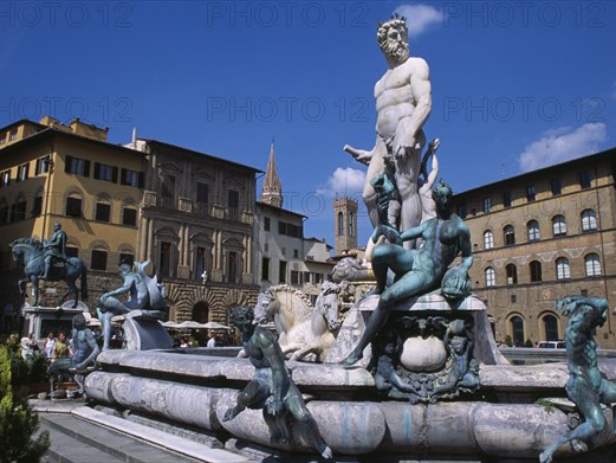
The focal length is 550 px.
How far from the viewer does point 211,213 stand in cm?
4429

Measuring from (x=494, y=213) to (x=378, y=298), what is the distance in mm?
45006

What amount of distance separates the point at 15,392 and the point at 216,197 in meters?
41.7

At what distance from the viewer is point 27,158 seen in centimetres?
3764

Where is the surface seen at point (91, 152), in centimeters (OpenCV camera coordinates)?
(-1455, -533, 3769)

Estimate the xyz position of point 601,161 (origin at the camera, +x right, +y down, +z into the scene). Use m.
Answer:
(21.37, -5.09, 39.81)

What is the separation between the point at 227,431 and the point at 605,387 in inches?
118

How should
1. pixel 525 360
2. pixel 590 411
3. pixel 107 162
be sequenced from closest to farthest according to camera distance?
pixel 590 411, pixel 525 360, pixel 107 162

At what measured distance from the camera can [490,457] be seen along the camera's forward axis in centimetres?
393

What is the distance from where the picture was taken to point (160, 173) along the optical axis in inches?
1623

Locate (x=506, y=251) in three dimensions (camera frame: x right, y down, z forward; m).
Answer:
(16.41, 1.66, 45.32)

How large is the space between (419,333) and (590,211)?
41.5 m

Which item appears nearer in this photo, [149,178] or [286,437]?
[286,437]

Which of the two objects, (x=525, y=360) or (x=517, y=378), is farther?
(x=525, y=360)

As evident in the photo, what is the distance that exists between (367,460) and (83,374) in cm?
613

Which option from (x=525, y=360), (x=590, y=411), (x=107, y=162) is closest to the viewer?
(x=590, y=411)

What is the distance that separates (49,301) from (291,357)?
30007mm

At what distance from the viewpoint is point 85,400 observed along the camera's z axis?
26.1ft

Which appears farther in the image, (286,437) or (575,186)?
(575,186)

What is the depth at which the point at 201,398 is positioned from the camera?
4929 mm

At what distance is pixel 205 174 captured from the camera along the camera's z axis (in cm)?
4436

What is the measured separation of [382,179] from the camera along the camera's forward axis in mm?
4770

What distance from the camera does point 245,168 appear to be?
46658mm
